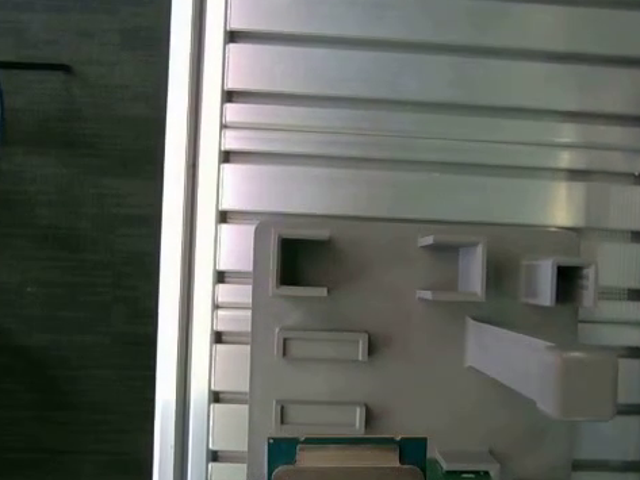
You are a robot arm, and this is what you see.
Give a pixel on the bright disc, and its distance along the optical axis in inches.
Not in this picture.
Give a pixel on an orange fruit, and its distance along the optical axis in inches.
Not in the image.
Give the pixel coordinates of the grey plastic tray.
(409,349)
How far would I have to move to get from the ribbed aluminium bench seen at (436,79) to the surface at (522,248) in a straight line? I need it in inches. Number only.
5
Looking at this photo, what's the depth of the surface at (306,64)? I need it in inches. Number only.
14
